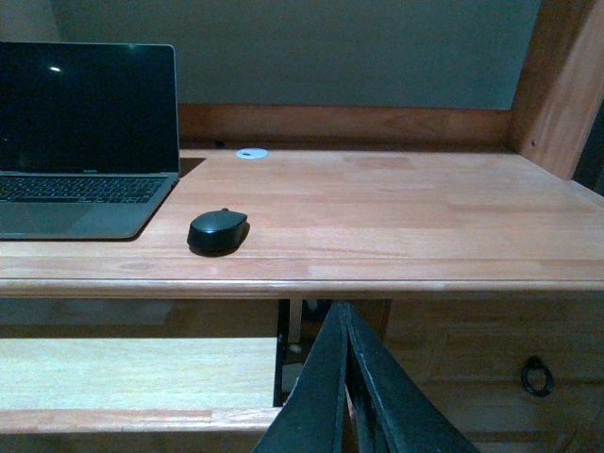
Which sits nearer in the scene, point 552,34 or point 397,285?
point 397,285

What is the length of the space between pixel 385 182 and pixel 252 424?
0.434 m

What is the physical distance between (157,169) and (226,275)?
1.097 feet

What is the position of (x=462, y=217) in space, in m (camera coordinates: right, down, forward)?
(0.221, -0.019, 0.516)

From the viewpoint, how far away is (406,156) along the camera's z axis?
2.439ft

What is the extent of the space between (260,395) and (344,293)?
0.416 feet

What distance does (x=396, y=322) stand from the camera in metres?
0.413

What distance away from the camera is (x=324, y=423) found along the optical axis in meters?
0.061

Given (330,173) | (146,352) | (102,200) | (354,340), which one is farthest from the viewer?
(330,173)

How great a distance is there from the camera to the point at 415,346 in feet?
1.410

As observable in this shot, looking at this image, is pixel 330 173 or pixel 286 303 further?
pixel 330 173

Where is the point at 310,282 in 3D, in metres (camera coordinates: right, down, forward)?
(0.008, 0.053, 0.384)

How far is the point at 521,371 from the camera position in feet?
1.519

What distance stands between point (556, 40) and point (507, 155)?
8.34 inches

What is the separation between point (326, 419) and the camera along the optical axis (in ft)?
0.201

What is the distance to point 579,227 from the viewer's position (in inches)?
19.46

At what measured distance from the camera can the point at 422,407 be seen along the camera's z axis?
2.55 inches
